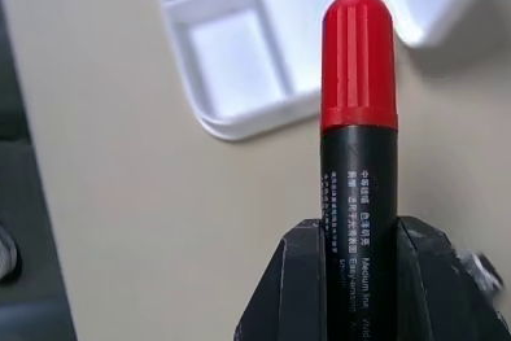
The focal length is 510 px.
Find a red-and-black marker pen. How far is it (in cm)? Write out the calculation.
Pixel: (357, 52)
Opposite edges: (321, 219), (395, 218)
Span in the image = sqrt((395 - 321)**2 + (219 - 218)**2) = 74 px
Actual span ~ 1.7 cm
Depth = focal length * actual span / span in the image = 510 * 1.7 / 74 = 11.7 cm
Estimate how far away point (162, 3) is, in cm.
22.4
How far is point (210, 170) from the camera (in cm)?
21.2
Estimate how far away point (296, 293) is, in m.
0.10
